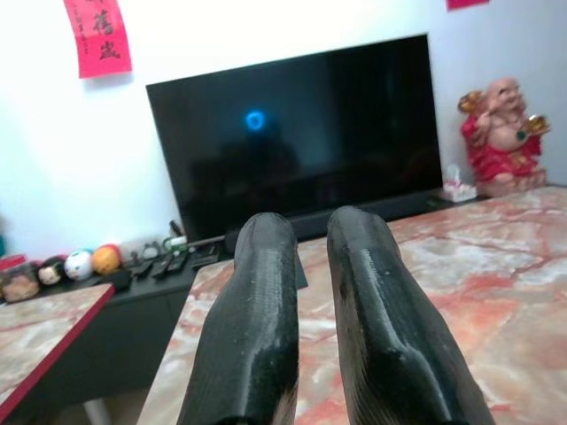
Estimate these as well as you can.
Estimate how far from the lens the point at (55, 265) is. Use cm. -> The depth is 145.9 cm.
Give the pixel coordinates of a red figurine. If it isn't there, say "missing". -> (501, 133)
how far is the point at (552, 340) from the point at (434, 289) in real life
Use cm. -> Close to 16.6 cm.
